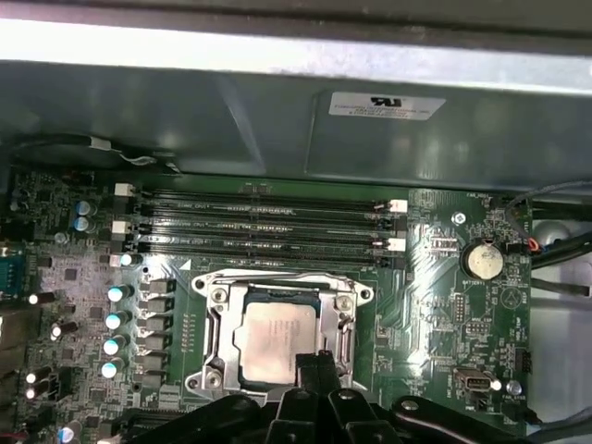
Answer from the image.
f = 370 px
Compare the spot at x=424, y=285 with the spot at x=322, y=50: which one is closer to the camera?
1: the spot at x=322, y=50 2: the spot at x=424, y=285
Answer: 1
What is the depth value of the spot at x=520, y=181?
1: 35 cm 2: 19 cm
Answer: 2
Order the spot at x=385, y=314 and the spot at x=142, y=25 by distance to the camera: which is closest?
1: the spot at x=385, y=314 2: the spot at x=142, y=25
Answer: 2
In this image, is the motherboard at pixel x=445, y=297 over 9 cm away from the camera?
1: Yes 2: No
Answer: 1
